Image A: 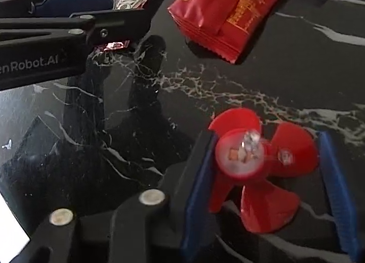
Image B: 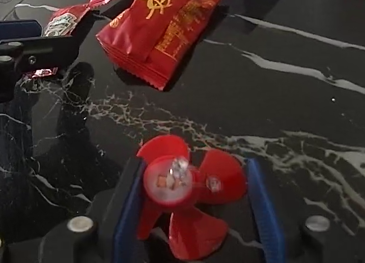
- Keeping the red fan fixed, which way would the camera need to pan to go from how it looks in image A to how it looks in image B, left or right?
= right
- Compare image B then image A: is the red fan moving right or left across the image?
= right
